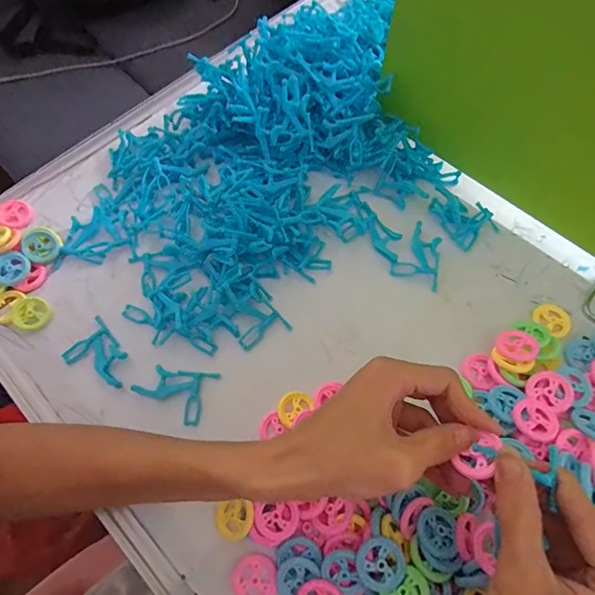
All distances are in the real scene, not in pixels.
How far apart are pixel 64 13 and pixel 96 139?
653 mm

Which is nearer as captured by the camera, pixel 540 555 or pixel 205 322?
pixel 540 555

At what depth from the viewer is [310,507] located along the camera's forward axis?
0.282 metres

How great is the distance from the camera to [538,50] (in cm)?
42.9

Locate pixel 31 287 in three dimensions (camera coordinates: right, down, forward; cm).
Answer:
(-23.5, -0.9, 37.2)

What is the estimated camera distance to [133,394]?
0.330 meters

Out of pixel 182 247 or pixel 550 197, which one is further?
pixel 550 197

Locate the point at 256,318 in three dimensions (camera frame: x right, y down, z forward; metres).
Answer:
(-0.035, 0.018, 0.357)

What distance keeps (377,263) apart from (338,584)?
0.242 meters

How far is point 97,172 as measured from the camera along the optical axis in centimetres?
42.4

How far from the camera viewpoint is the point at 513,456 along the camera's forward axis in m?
0.219

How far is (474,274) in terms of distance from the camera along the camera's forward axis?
1.216 ft

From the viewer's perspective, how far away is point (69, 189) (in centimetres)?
41.7

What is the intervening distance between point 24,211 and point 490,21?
0.496m

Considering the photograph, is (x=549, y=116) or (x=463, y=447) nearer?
(x=463, y=447)

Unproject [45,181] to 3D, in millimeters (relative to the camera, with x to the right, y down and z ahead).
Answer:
(-252, -116, 421)

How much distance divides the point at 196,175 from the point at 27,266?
0.170m

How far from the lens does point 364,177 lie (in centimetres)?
40.9

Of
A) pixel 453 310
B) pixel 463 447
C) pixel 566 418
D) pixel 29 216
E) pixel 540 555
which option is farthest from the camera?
pixel 29 216

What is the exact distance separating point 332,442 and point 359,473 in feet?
0.066

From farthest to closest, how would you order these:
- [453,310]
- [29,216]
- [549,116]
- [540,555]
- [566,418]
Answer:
[549,116], [29,216], [453,310], [566,418], [540,555]

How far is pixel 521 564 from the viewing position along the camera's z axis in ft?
0.639

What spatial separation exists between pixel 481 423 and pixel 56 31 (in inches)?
42.12
